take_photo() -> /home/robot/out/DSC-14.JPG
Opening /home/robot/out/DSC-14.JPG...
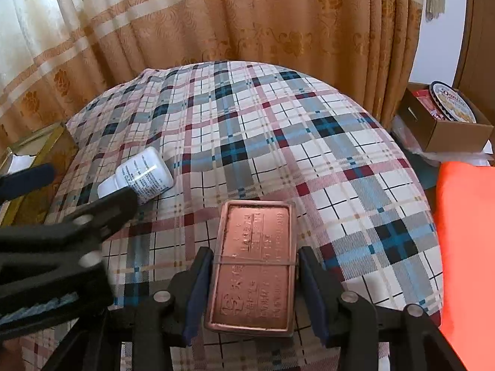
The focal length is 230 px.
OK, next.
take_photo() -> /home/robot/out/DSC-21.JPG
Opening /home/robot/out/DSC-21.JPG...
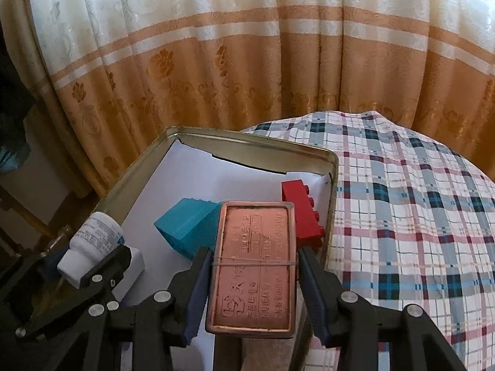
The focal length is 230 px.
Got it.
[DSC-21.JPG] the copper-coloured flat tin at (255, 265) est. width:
4.1 centimetres
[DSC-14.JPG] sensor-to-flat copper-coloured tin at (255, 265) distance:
11.0 centimetres
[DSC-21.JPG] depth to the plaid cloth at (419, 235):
18.8 centimetres
